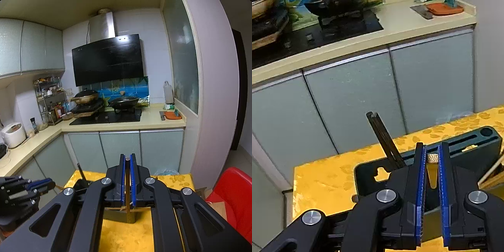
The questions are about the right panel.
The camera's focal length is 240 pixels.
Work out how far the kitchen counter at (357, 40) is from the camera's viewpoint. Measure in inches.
About 35.0in.

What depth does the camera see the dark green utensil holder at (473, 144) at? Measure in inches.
About 12.3in.

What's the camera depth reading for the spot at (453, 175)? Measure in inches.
About 3.8in.

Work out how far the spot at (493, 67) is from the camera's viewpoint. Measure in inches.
About 34.1in.

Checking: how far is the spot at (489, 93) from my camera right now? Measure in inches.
About 38.5in.

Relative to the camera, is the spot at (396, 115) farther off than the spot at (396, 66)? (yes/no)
Yes.

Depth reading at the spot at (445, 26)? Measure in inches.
About 34.8in.

